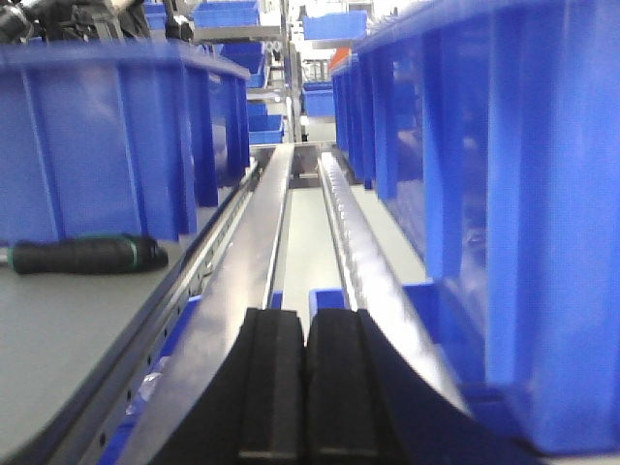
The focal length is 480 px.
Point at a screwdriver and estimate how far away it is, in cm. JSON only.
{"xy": [108, 254], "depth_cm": 34.3}
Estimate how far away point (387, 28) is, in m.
0.37
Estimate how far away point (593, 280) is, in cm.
16.5
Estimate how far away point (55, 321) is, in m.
0.28
